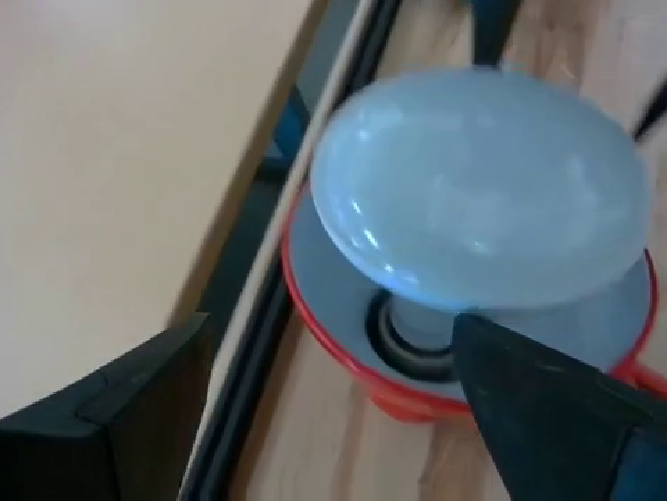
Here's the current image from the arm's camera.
(1) i need the depth for the point at <221, 277>
A) 89mm
B) 331mm
C) 172mm
D) 636mm
Solution: B
(2) Which is further into the scene, the point at <286, 363> or the point at <424, 35>?
A) the point at <424, 35>
B) the point at <286, 363>
Solution: A
(3) please estimate depth for the point at <295, 118>
A) 385mm
B) 598mm
Solution: A
